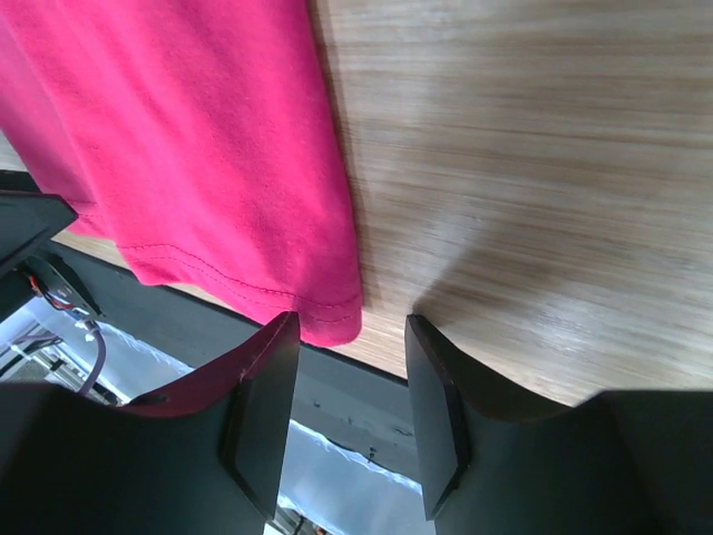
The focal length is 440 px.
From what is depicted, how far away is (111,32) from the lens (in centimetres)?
11.2

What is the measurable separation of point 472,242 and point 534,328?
0.106 ft

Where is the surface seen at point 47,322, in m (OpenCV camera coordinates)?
(-0.485, 0.087, 0.673)

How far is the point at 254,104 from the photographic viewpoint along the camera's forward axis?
105mm

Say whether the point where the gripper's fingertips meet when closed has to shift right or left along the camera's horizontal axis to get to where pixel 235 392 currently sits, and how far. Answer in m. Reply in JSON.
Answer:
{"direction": "left", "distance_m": 0.019}

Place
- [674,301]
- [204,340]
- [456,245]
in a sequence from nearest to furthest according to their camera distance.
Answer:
[674,301] < [456,245] < [204,340]

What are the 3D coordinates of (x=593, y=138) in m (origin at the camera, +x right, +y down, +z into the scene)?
(0.042, -0.023, 0.077)

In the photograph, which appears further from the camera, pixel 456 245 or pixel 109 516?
pixel 456 245

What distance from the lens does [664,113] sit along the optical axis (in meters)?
0.069

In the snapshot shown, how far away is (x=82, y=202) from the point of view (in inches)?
7.98

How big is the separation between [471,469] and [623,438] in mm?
35

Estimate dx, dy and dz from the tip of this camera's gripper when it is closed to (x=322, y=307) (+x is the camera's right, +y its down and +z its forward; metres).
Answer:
(-0.009, -0.005, -0.004)

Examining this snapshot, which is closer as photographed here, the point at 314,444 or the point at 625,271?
the point at 625,271

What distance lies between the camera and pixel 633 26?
0.063 meters

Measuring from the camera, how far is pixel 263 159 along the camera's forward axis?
0.117 meters

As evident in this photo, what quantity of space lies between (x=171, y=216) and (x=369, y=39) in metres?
0.106

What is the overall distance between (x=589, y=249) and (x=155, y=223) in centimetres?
14.9

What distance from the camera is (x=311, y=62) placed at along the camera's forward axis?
94 millimetres

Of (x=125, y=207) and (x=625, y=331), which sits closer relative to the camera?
(x=625, y=331)

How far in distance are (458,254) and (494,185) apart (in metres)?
0.025

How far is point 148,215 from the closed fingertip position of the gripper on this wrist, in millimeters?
88

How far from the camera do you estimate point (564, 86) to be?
0.074 meters

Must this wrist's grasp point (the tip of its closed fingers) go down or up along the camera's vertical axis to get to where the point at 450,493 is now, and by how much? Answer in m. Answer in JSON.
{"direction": "down", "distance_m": 0.023}

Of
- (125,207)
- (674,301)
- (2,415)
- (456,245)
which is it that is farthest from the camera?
(125,207)

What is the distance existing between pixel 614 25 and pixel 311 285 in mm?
103

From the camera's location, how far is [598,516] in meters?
0.037

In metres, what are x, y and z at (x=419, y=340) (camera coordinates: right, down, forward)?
(0.016, 0.020, 0.117)
